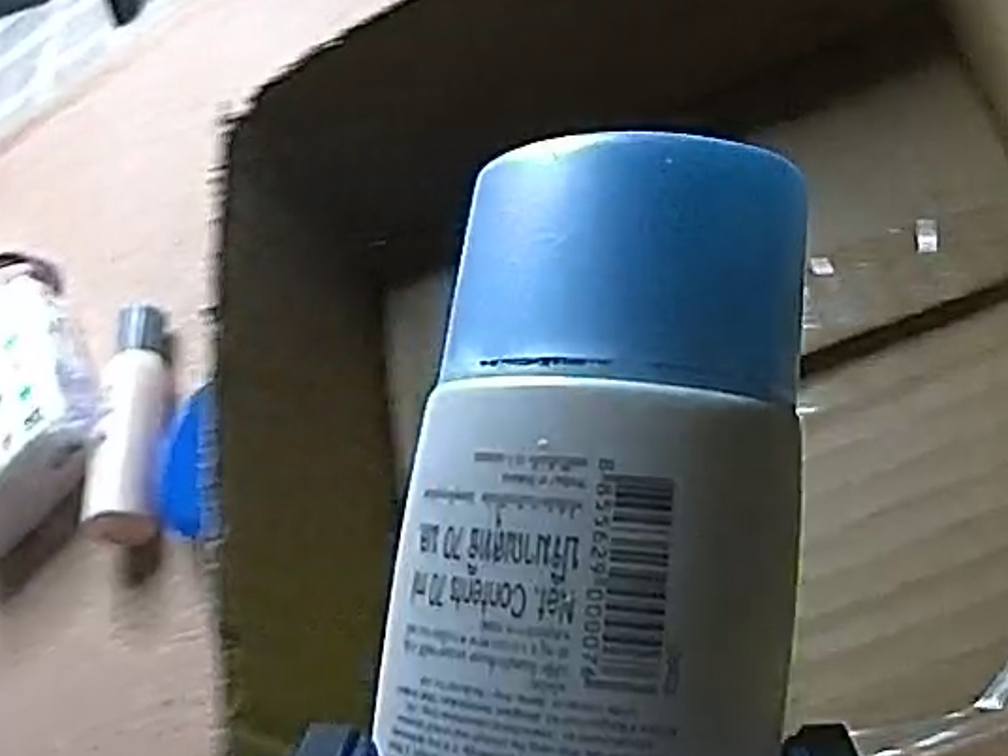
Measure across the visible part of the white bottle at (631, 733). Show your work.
Physical size ≈ 4.0 cm
Endpoints: (375, 704), (780, 751)
Size in pixels = √((780 − 375)² + (751 − 704)²) = 408 px
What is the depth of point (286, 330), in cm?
25.3
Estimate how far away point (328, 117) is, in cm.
26.8
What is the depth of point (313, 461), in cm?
24.5
